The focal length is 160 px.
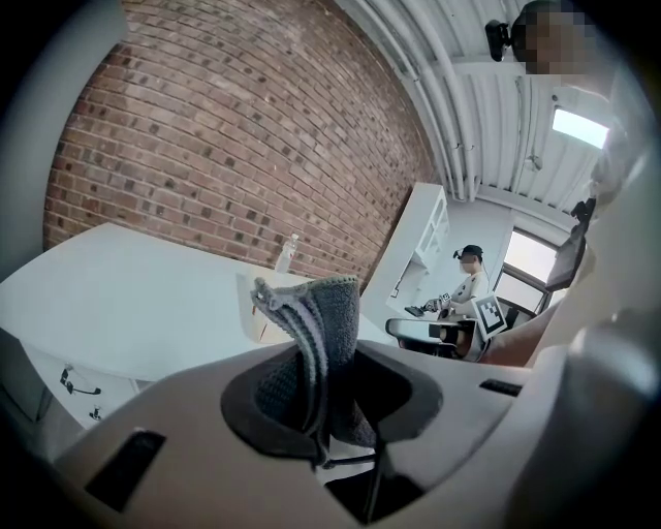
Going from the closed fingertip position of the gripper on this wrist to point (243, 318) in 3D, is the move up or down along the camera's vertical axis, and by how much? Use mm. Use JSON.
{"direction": "down", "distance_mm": 92}

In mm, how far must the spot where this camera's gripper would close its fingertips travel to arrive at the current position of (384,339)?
632

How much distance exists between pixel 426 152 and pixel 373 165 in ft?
3.312

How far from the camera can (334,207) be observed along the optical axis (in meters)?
0.952

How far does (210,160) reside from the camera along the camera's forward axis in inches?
18.78

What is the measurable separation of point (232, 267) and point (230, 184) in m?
0.365

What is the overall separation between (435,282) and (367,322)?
5.886ft

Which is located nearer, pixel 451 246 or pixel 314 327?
pixel 314 327

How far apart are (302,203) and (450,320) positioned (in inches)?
32.17

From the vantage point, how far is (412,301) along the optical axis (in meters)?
1.833

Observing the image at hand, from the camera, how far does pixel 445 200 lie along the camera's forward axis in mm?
1297

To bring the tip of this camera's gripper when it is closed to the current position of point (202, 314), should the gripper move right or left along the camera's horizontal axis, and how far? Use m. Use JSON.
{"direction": "left", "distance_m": 0.313}

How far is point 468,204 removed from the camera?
1.881 metres

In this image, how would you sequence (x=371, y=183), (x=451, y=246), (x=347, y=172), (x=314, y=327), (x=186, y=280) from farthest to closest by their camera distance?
(x=451, y=246)
(x=371, y=183)
(x=347, y=172)
(x=186, y=280)
(x=314, y=327)

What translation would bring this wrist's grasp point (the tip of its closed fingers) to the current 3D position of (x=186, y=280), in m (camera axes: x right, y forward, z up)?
(-0.435, 0.262, 0.006)

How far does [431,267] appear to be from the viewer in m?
1.792

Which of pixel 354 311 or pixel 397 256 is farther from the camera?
pixel 397 256

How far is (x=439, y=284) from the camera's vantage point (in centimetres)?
189.8

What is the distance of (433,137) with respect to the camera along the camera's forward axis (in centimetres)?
129.0

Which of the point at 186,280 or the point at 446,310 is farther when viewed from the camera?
the point at 186,280

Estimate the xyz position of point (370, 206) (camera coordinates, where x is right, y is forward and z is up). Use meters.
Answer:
(0.323, 1.149, 0.459)

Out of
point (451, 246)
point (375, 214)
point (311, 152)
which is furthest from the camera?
point (451, 246)

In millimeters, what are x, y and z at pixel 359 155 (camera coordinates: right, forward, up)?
(208, 904, 731)

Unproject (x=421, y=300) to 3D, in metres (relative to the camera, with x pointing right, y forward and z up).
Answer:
(1.310, 1.976, -0.496)

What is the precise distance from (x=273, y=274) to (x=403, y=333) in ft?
2.253

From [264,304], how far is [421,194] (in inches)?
64.15

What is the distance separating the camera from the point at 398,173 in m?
1.201
